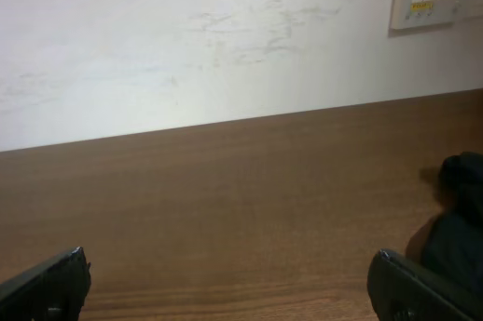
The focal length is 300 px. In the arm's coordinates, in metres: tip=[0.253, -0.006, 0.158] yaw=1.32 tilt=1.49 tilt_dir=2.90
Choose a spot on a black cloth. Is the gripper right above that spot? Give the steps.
Black cloth: at (476, 249)
Where the gripper would land: below the picture
Gap right in the picture ≈ 0.206 m
Gap up in the picture ≈ 0.129 m
Picture right, in the arm's axes = (cos(yaw), sin(yaw)) = (cos(1.32), sin(1.32)) = (0.248, 0.969)
Picture up, in the arm's axes = (-sin(yaw), cos(yaw)) = (-0.969, 0.248)
Move = gap right × picture right + gap up × picture up = 0.206 × (0.248, 0.969) + 0.129 × (-0.969, 0.248) = (-0.074, 0.232) m
Goal = tip + move = (0.253, -0.006) + (-0.074, 0.232) = (0.179, 0.226) m
Distance to move = √((-0.074)² + 0.232²) = 0.244 m
Lined up (within 0.02 m)? 0.244 ≥ 0.02, so no
